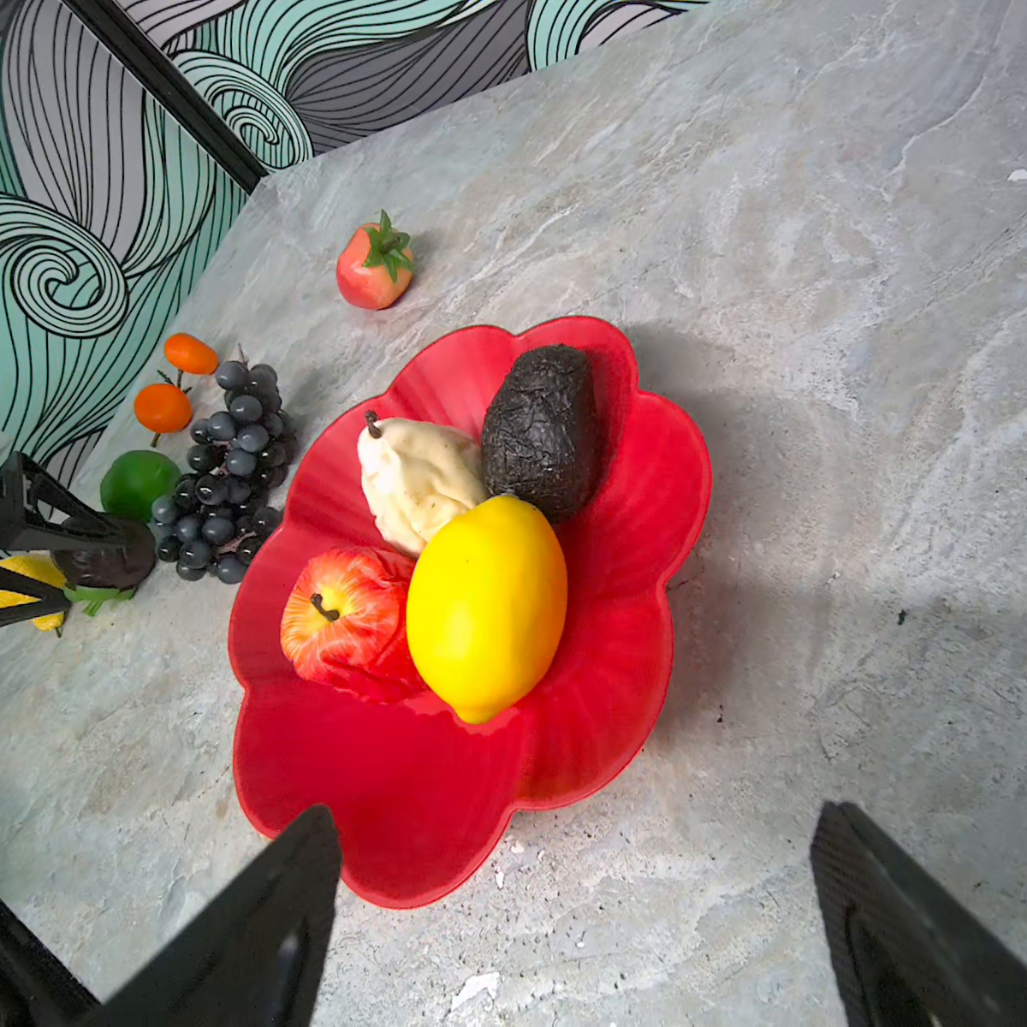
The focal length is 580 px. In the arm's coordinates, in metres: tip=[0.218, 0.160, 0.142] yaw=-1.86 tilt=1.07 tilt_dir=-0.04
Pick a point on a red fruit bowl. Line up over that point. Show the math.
Red fruit bowl: pixel (422, 782)
Going straight down, the gripper lands at: (731, 866)
Gap right in the image ≈ -0.124 m
Gap up in the image ≈ 0.029 m
Image right, in the arm's axes = (cos(yaw), sin(yaw)) = (cos(-1.86), sin(-1.86)) = (-0.285, -0.958)
Image up, in the arm's axes = (-sin(yaw), cos(yaw)) = (0.958, -0.285)
Move = gap right * image right + gap up * image up = -0.124 * (-0.285, -0.958) + 0.029 * (0.958, -0.285) = (0.063, 0.111) m
New position = tip + move = (0.218, 0.160) + (0.063, 0.111) = (0.281, 0.271) m
Distance to move = sqrt(0.063^2 + 0.111^2) = 0.128 m
Already lined up (within 0.02 m)? 0.128 >= 0.02, so no
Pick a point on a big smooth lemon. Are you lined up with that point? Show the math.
Big smooth lemon: pixel (490, 572)
Going straight down, the gripper lands at: (731, 866)
Gap right in the image ≈ -0.072 m
Gap up in the image ≈ 0.094 m
Image right, in the arm's axes = (cos(yaw), sin(yaw)) = (cos(-1.86), sin(-1.86)) = (-0.285, -0.958)
Image up, in the arm's axes = (-sin(yaw), cos(yaw)) = (0.958, -0.285)
Move = gap right * image right + gap up * image up = -0.072 * (-0.285, -0.958) + 0.094 * (0.958, -0.285) = (0.111, 0.042) m
New position = tip + move = (0.218, 0.160) + (0.111, 0.042) = (0.329, 0.202) m
Distance to move = sqrt(0.111^2 + 0.042^2) = 0.119 m
Lined up (within 0.02 m)? 0.119 >= 0.02, so no
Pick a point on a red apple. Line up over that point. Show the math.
Red apple: pixel (347, 601)
Going straight down, the gripper lands at: (731, 866)
Gap right in the image ≈ -0.142 m
Gap up in the image ≈ 0.092 m
Image right, in the arm's axes = (cos(yaw), sin(yaw)) = (cos(-1.86), sin(-1.86)) = (-0.285, -0.958)
Image up, in the arm's axes = (-sin(yaw), cos(yaw)) = (0.958, -0.285)
Move = gap right * image right + gap up * image up = -0.142 * (-0.285, -0.958) + 0.092 * (0.958, -0.285) = (0.129, 0.110) m
New position = tip + move = (0.218, 0.160) + (0.129, 0.110) = (0.347, 0.270) m
Distance to move = sqrt(0.129^2 + 0.110^2) = 0.170 m
Already lined up (within 0.02 m)? 0.170 >= 0.02, so no
